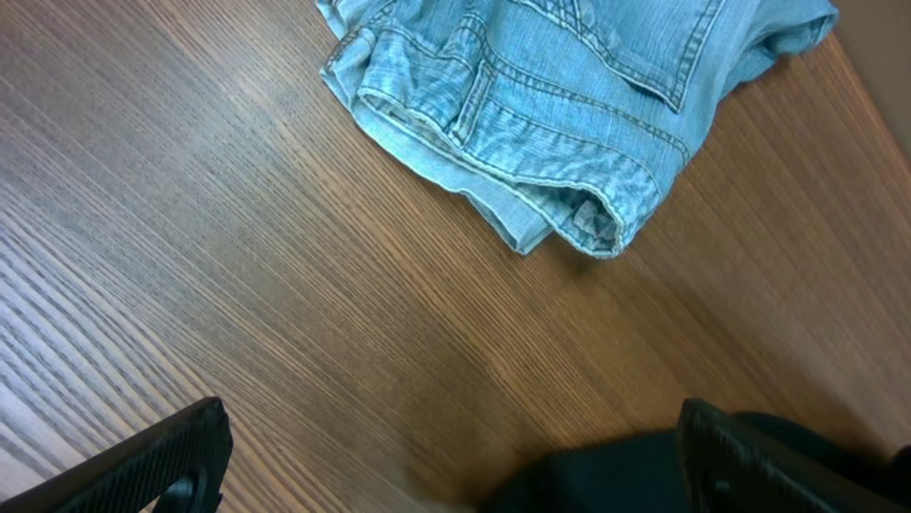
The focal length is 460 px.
The camera is separated from the blue garment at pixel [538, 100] by 272 mm.
Aligning the TCP with the blue garment requires a shift to the right.
From the hand camera's perspective, the blue garment is offset from the gripper centerline by 36 mm up.
